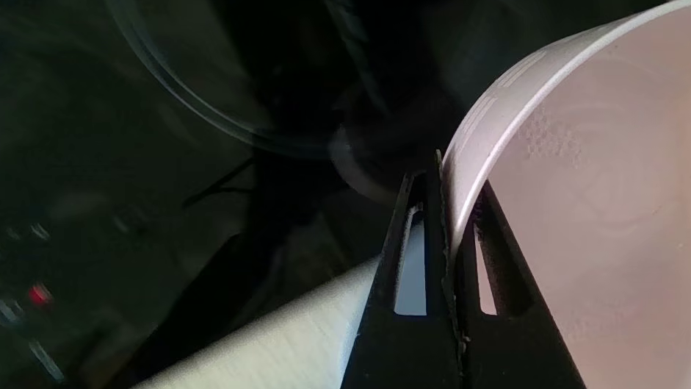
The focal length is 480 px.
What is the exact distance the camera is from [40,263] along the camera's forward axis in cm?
26.0

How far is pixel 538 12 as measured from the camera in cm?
27.2

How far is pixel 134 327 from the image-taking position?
272 mm

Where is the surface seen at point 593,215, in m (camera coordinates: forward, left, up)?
(0.172, -0.094, -0.008)

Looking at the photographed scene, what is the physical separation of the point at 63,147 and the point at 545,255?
235 mm

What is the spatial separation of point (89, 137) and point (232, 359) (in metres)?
0.143

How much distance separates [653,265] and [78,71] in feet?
0.913

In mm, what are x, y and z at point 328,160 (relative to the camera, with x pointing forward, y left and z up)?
(276, 9, 19)

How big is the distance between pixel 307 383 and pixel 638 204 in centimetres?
20.9

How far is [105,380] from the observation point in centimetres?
27.5

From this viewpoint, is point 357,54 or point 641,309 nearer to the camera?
point 641,309

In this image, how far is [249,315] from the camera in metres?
0.283

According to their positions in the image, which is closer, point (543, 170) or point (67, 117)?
point (543, 170)

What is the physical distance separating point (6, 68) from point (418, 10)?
20.6 cm

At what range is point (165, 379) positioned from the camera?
0.920ft

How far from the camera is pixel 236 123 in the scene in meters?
0.267

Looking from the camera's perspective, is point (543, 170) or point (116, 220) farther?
point (116, 220)

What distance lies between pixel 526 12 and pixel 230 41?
168mm

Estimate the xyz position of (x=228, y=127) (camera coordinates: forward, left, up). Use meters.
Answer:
(0.267, 0.062, 0.036)

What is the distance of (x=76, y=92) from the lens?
252 millimetres

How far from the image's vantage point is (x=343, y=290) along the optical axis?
0.289 metres
